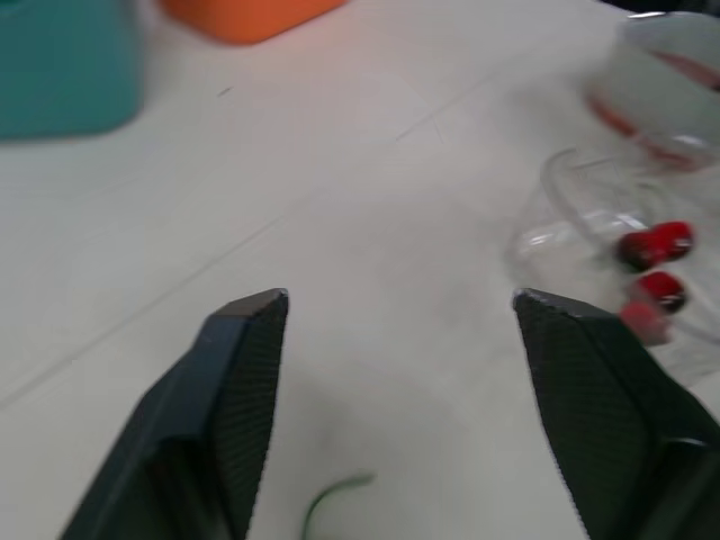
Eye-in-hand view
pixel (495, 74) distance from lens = 486 mm
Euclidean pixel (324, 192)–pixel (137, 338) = 164 mm
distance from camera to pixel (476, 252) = 314 mm
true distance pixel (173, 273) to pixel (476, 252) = 203 mm
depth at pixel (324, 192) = 336 mm
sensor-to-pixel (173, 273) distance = 275 mm
